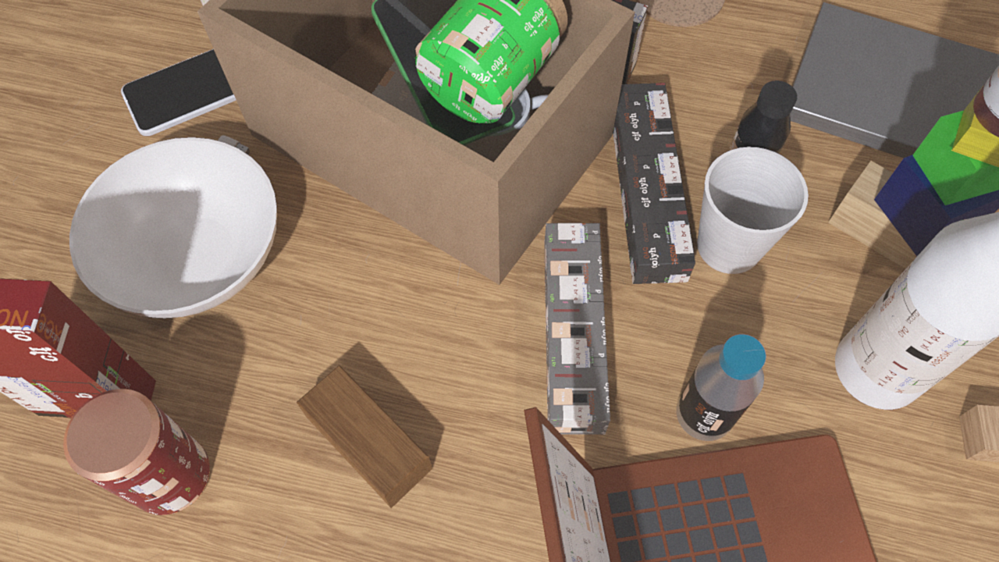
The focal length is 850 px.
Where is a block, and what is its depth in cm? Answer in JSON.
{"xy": [365, 435], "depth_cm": 67.3}
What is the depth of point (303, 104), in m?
0.722
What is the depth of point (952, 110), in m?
0.838
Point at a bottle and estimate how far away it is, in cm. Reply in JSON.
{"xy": [722, 388], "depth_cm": 62.2}
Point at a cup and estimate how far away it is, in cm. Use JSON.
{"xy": [749, 203], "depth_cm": 77.9}
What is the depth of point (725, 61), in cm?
89.5
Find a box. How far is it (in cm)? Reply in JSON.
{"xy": [883, 80], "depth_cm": 85.5}
